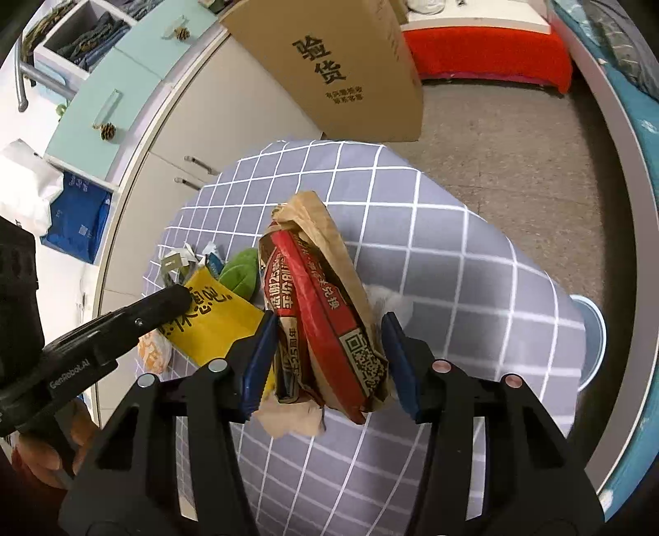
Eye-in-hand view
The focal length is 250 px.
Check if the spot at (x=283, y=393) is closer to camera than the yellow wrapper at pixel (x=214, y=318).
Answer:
yes
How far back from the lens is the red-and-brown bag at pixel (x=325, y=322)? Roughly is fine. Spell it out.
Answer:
ten centimetres
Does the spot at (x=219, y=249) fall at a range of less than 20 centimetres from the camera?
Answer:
no
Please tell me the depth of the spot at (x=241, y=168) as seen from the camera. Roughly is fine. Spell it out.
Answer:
thirty centimetres
